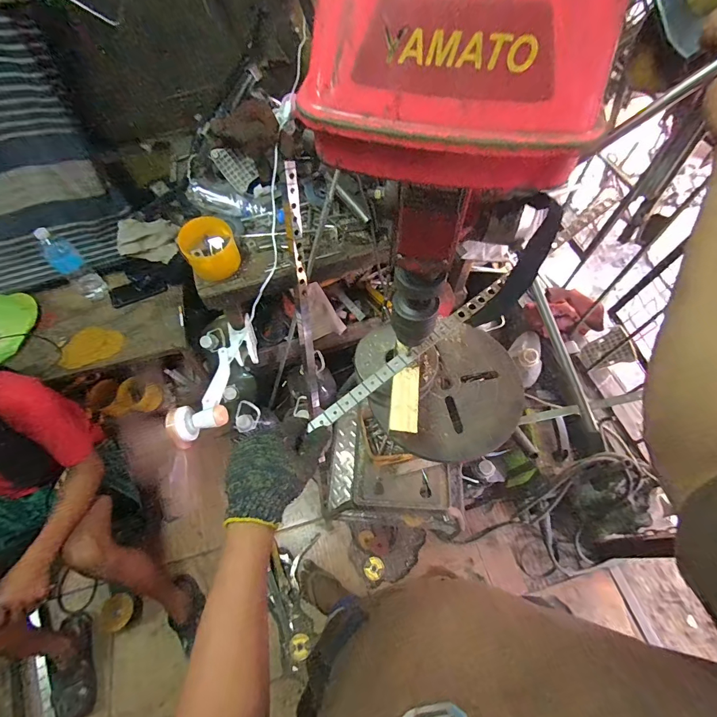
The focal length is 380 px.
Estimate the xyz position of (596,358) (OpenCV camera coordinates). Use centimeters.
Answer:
(68.5, -0.1, 108.7)

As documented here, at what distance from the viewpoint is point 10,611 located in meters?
0.785

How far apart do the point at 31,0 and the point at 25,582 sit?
49.73 inches

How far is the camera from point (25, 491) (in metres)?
1.052

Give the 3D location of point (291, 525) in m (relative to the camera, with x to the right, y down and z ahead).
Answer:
(-0.230, 0.574, 1.297)

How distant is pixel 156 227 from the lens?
1.155 metres

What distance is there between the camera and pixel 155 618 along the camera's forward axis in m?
1.146

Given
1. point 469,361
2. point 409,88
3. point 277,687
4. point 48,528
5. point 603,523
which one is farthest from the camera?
point 603,523

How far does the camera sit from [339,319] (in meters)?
1.153

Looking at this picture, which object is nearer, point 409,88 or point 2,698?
point 409,88

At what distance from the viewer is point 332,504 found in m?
1.111

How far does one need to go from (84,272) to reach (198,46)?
710mm

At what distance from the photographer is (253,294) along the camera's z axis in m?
0.891

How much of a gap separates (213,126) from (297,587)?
1281 millimetres

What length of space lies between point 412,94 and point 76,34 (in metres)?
1.228

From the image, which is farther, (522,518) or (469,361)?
(522,518)

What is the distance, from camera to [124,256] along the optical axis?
118.6 cm

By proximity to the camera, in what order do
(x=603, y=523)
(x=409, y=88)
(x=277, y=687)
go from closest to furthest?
(x=409, y=88) → (x=277, y=687) → (x=603, y=523)

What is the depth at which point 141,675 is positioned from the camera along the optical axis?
111.0cm

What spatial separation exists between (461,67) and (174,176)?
1045 mm

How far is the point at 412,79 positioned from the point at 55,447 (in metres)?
1.158

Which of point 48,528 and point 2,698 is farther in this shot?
point 2,698

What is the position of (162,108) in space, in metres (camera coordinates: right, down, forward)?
(-0.562, -0.717, 1.084)
